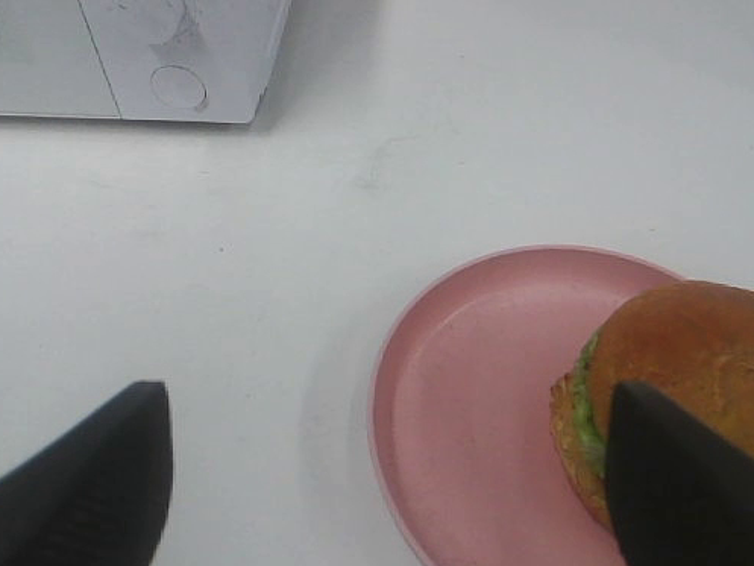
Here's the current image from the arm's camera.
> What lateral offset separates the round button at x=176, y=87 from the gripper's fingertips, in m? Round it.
My estimate is 0.13 m to the left.
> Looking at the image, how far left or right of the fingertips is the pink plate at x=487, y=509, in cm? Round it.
It's 5 cm to the right.
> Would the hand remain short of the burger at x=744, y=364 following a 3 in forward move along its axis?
Yes
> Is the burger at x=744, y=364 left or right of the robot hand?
Right, as far as I can tell.
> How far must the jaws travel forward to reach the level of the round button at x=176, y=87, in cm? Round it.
Still 41 cm.
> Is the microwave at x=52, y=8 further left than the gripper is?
Yes
